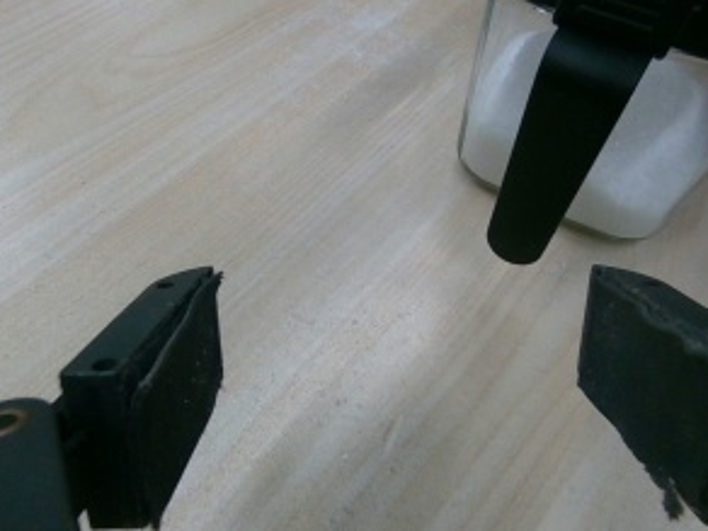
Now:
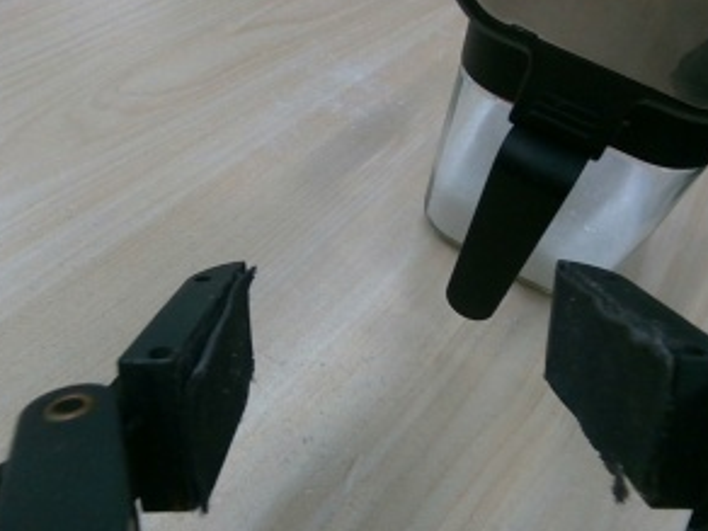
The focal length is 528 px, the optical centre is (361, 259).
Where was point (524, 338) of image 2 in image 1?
[576, 286]
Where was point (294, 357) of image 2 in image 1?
[324, 316]
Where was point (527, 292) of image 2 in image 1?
[576, 236]
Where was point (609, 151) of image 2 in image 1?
[674, 52]
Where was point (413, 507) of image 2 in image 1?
[461, 471]
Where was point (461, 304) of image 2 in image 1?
[504, 247]
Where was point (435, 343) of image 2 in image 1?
[476, 295]
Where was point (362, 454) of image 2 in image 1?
[402, 416]
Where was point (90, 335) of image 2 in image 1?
[109, 302]
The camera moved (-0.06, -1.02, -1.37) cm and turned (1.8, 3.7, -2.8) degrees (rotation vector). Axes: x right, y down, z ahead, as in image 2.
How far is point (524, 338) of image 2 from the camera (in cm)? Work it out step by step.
In image 1: (576, 286)
Lens distortion: small
Without the rotation = (576, 286) rotated by (-1.8, -3.7, 2.8) degrees = (536, 311)
Shift in y = 311 - 338 = -27 px
Pixels from centre = 311 - 259 = 52 px
Depth = (focal length * move down - pixels from centre * move ahead) / shift = (528 * (-1.02) - 52 * (-1.37)) / (-27) = (-538.56 - (-71.24)) / (-27) = -467.32 / (-27) = 17.3 cm
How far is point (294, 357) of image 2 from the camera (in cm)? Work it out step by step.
In image 1: (324, 316)
Lens distortion: small
Without the rotation = (324, 316) rotated by (-1.8, -3.7, 2.8) degrees = (286, 331)
Shift in y = 331 - 357 = -26 px
Pixels from centre = 331 - 259 = 72 px
Depth = (focal length * move down - pixels from centre * move ahead) / shift = (528 * (-1.02) - 72 * (-1.37)) / (-26) = (-538.56 - (-98.64)) / (-26) = -439.92 / (-26) = 16.9 cm
